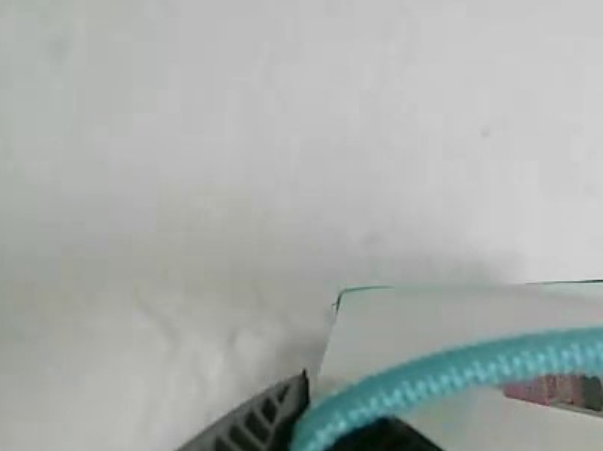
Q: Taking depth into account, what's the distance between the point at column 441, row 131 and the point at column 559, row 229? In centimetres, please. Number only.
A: 8.0
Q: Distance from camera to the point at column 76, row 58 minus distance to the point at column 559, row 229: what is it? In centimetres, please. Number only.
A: 5.1
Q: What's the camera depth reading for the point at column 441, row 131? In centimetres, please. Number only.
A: 35.5
